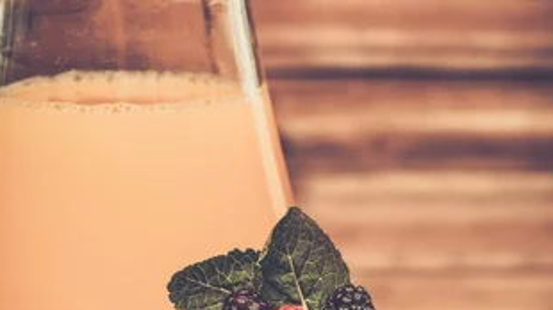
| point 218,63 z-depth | 80 centimeters |
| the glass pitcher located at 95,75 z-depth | 79 centimeters |
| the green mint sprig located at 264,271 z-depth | 72 centimeters |
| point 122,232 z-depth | 78 centimeters |
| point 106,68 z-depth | 79 centimeters |
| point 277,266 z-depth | 72 centimeters |
